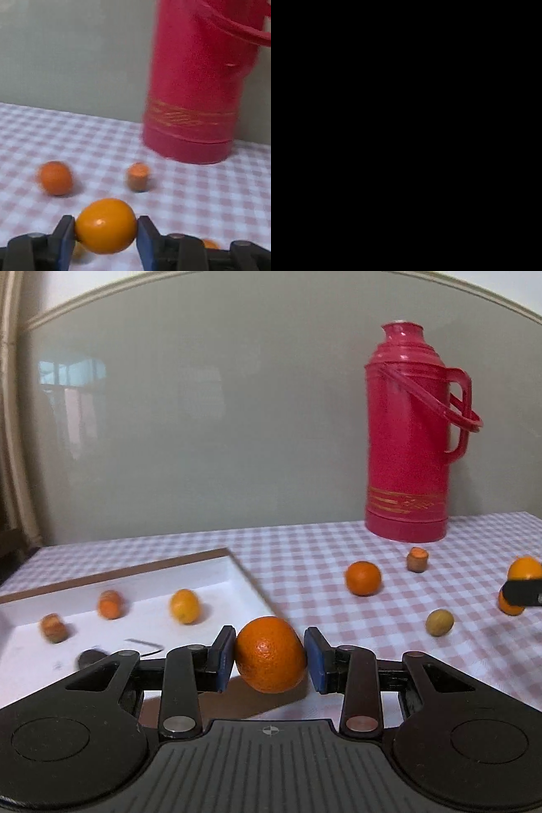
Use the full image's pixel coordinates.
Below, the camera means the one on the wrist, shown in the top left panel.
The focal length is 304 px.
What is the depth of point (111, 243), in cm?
13.2
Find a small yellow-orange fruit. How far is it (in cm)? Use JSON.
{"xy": [106, 226], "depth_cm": 13.2}
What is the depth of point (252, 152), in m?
0.48
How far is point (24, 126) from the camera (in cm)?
50.4
